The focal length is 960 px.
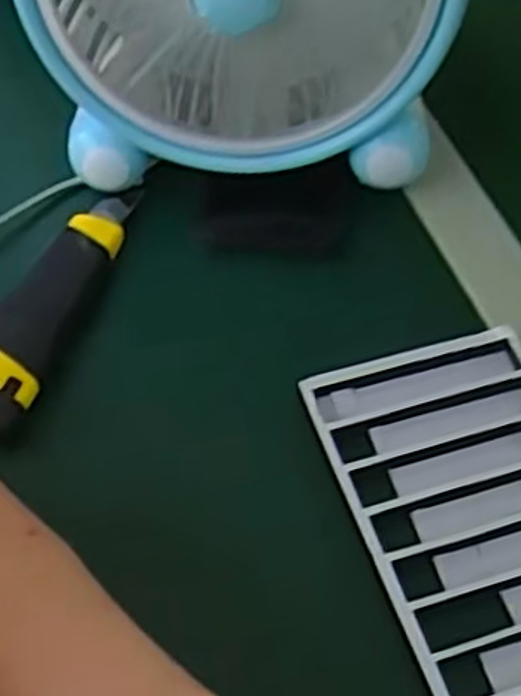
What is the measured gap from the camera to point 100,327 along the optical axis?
502 millimetres

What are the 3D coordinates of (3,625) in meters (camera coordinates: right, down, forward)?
(-0.084, 0.091, 0.309)

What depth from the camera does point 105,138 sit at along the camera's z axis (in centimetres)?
51.6

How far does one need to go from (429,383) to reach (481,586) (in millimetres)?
106

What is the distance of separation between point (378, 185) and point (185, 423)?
173mm

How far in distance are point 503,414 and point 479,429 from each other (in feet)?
0.045

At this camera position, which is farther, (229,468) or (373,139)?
(373,139)

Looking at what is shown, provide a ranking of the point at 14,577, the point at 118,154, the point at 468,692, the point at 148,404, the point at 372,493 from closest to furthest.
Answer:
1. the point at 14,577
2. the point at 468,692
3. the point at 372,493
4. the point at 148,404
5. the point at 118,154

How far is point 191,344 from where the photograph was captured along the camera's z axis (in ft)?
1.604

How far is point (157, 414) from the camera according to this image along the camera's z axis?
46.6cm

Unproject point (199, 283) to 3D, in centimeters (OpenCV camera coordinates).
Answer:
(-3.2, -3.4, 51.2)

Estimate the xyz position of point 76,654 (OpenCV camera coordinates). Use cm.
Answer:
(-6.0, 10.0, 30.7)

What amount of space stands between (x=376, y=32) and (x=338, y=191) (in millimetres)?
86

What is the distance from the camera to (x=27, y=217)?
540 mm

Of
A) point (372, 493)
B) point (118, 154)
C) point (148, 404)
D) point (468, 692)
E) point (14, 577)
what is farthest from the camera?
point (118, 154)

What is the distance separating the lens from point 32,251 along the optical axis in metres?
0.523

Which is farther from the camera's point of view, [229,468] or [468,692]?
[229,468]

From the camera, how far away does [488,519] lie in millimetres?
417

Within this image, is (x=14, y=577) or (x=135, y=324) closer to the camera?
(x=14, y=577)

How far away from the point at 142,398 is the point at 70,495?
0.195ft

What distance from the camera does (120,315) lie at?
0.505 metres

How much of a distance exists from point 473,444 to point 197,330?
15.1cm

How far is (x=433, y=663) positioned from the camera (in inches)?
14.76
